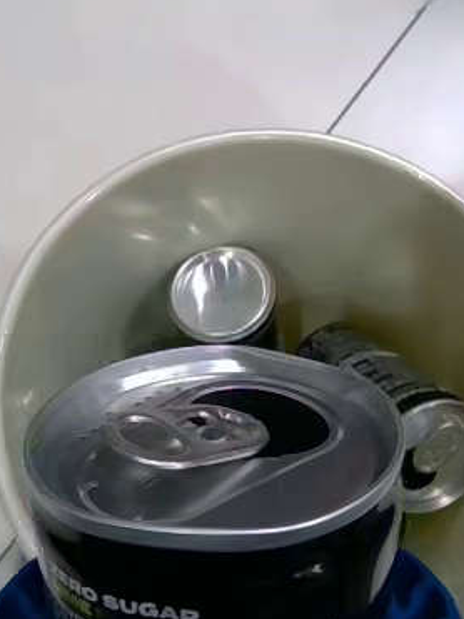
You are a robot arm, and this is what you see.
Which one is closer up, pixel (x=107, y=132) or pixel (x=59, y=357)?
Pixel (x=59, y=357)
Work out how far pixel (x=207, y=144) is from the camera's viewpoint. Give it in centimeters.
26.7 cm
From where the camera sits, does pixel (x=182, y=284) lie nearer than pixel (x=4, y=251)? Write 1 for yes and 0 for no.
1
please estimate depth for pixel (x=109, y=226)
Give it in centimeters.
26.9 cm
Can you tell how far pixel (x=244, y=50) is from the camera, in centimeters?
59.3 cm
